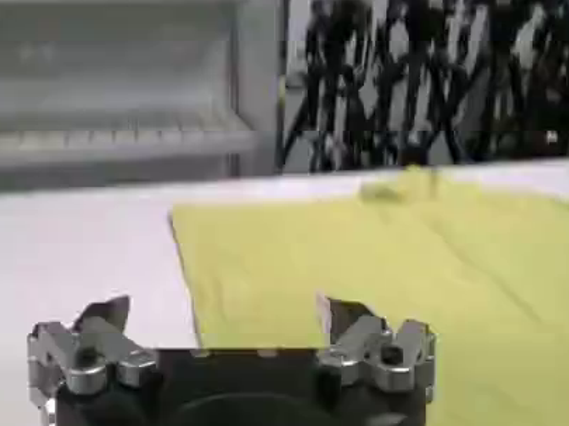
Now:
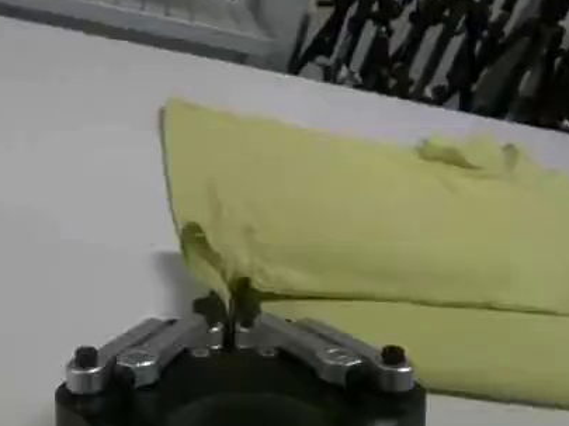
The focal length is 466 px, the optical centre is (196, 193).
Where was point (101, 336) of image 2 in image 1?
out of view
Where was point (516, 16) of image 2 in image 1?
[474, 49]
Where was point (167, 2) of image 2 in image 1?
[158, 124]
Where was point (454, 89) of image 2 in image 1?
[437, 129]
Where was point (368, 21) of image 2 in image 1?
[338, 96]
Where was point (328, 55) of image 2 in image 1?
[312, 129]
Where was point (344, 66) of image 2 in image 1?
[329, 136]
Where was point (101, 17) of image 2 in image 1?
[104, 155]
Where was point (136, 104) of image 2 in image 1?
[149, 249]
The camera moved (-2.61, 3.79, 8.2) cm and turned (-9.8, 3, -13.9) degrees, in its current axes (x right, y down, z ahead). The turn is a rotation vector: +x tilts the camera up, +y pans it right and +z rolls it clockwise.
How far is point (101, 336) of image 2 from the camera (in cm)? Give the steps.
Match in image 1: out of view, so can't triangulate
Depth ≈ 20.1 cm
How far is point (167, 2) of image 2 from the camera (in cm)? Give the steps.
Match in image 1: (158, 124)
Lens distortion: small
Corrected for the turn = (158, 124) rotated by (9.8, -3, 13.9) degrees = (160, 29)
Parallax in y = 29 - 2 = 27 px
Pixels from centre = 29 - 193 = -164 px
Depth = (focal length * move down - pixels from centre * move ahead) / parallax = (466 * 3.79 - (-164) * 8.2) / 27 = (1766.14 - (-1344.8)) / 27 = 3110.94 / 27 = 115.2 cm
